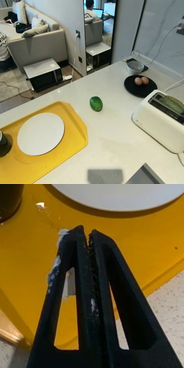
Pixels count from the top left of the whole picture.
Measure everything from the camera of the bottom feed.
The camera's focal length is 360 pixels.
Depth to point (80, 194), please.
404 mm.

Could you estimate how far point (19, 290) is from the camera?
354 mm.

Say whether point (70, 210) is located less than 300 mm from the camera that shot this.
No.

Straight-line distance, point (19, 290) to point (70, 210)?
116 mm.

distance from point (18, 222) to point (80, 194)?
77 mm.

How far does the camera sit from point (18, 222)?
392 mm.

